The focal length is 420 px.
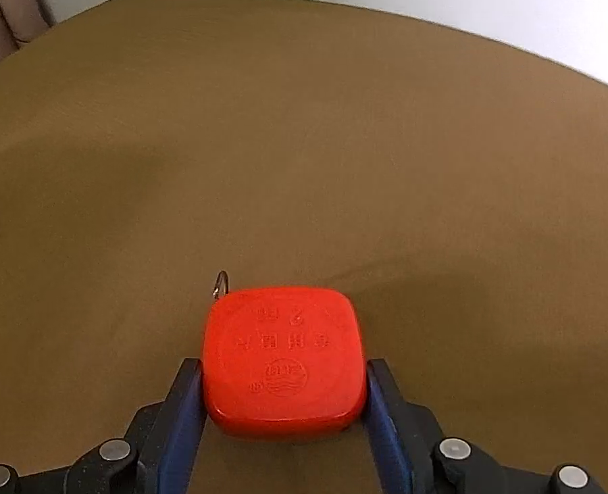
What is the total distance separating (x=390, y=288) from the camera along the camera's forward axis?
0.476 feet

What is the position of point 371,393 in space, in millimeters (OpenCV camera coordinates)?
(17, 36, 98)

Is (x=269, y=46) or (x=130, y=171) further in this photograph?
(x=269, y=46)

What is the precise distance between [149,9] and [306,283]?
1.399 ft

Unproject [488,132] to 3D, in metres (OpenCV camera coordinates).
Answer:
(0.094, -0.059, 0.194)

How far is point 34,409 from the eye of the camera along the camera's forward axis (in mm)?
126

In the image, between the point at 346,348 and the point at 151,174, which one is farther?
the point at 151,174

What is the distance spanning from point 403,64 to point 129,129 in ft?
0.576

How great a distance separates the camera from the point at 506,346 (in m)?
0.125

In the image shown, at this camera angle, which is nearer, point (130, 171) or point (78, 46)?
point (130, 171)

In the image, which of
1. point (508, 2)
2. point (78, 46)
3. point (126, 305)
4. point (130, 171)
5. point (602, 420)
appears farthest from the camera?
point (78, 46)

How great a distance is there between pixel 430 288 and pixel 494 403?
47mm

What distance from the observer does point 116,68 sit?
30.1cm

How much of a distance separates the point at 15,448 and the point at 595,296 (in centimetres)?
22.9

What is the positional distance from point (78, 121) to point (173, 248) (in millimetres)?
161

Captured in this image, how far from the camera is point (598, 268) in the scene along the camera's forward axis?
138 mm

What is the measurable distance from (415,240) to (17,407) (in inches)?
6.73

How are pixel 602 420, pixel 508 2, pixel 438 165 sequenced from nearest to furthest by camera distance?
pixel 602 420 < pixel 438 165 < pixel 508 2

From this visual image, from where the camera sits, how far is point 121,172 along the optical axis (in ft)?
0.677

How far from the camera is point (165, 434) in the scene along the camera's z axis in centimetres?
7.6

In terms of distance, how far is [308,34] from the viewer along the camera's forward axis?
286 millimetres

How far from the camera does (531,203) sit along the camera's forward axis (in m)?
0.162

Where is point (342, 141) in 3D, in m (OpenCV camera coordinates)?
(0.019, -0.051, 0.198)
